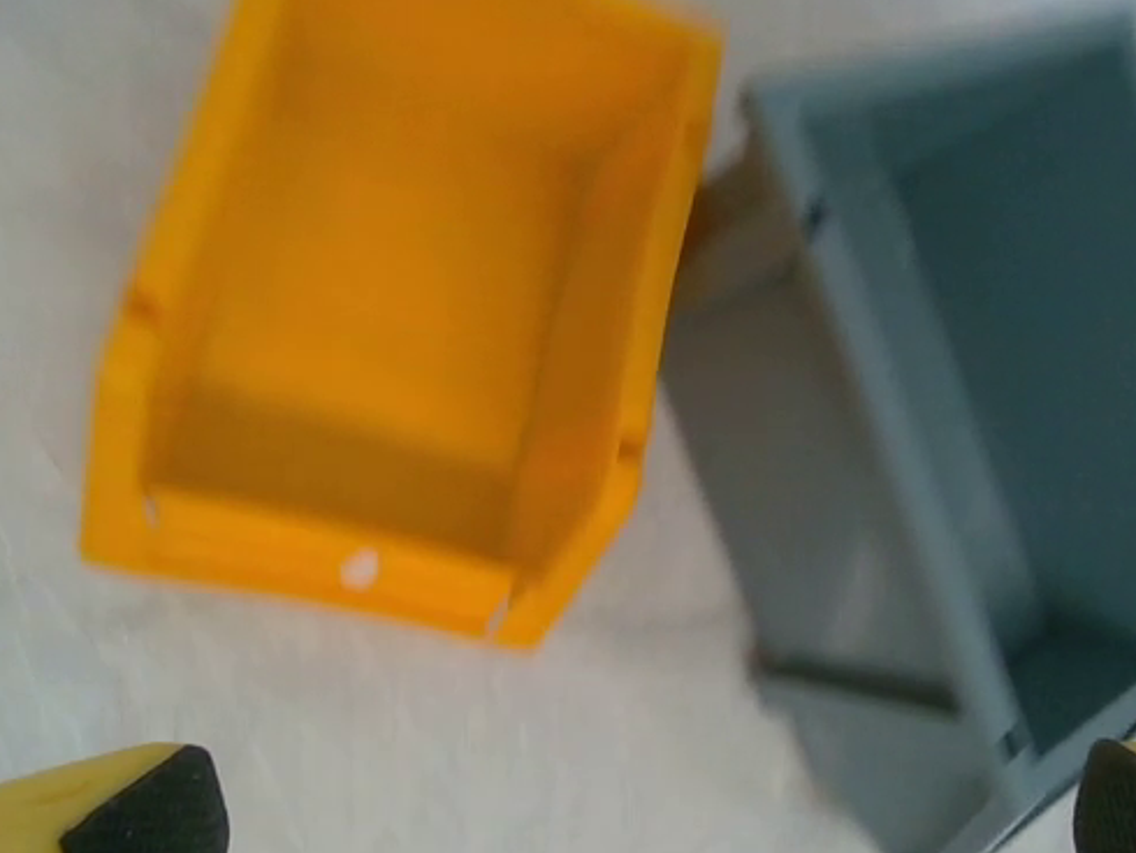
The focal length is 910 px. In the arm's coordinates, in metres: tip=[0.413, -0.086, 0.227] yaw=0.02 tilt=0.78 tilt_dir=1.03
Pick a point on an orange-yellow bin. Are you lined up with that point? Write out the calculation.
Orange-yellow bin: pixel (374, 397)
Going straight down, the gripper lands at: (333, 679)
Gap right in the picture ~ 0.007 m
Gap up in the picture ~ 0.084 m
Picture right, in the arm's axes = (cos(yaw), sin(yaw)) = (cos(0.02), sin(0.02)) = (1.000, 0.020)
Picture up, in the arm's axes = (-sin(yaw), cos(yaw)) = (-0.020, 1.000)
Move = gap right * picture right + gap up * picture up = 0.007 * (1.000, 0.020) + 0.084 * (-0.020, 1.000) = (0.005, 0.084) m
Goal = tip + move = (0.413, -0.086) + (0.005, 0.084) = (0.418, -0.002) m
Length of the move = sqrt(0.005**2 + 0.084**2) = 0.084 m
Lined up (within 0.02 m)? 0.084 >= 0.02, so no
